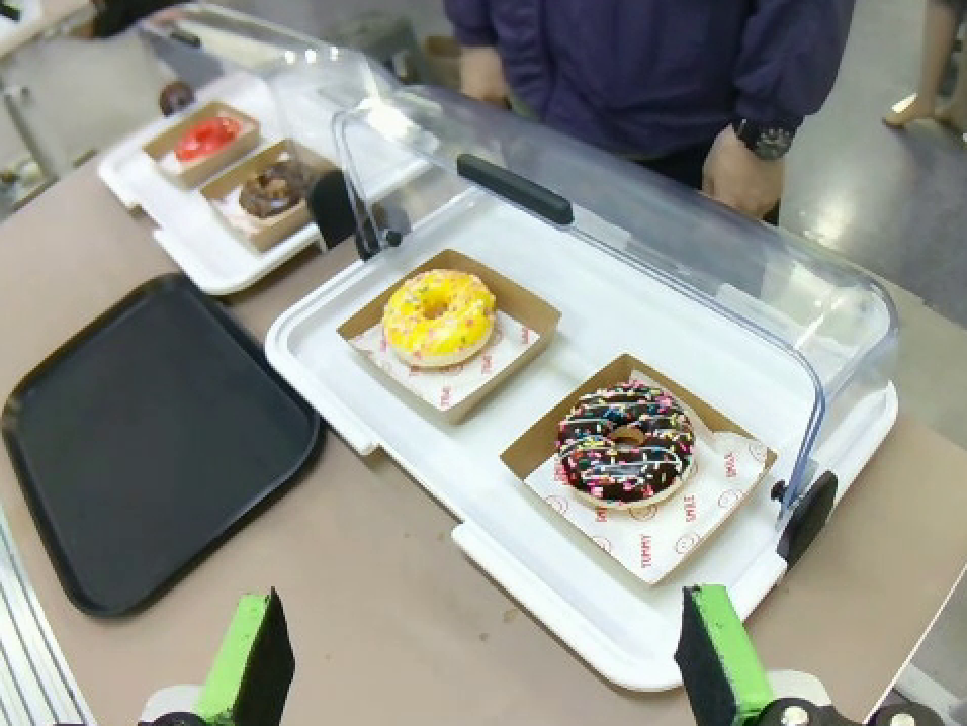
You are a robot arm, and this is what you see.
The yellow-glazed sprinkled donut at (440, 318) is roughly 9.5 centimeters across.
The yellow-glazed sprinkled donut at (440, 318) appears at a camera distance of 58.3 centimeters.
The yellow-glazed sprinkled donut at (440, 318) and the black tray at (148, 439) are 28.5 centimeters apart.
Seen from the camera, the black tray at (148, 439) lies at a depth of 58.7 centimeters.
